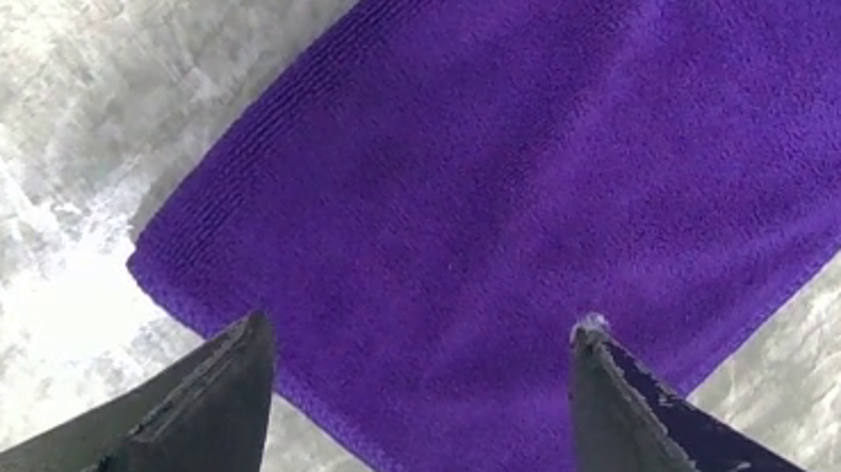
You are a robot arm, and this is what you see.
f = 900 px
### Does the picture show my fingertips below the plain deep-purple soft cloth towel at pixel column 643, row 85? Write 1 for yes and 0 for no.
1

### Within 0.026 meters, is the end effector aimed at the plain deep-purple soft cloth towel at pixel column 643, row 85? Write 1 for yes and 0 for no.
0

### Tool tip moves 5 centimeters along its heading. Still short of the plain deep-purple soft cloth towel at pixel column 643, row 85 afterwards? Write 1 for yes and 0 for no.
1

